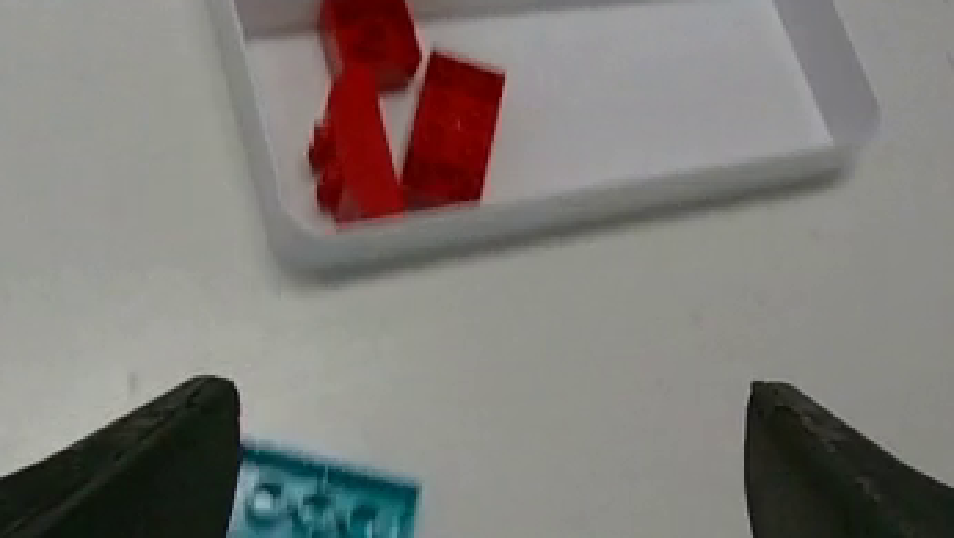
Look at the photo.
Q: If the image were rotated by four quarter turns, would the flat cyan lego located at (326, 517) sit on the right or left?
A: Left.
Q: If a tag for the gripper must sit beside it facing away from the flat cyan lego located at (326, 517), should it go on the gripper's right or left side?
A: Right.
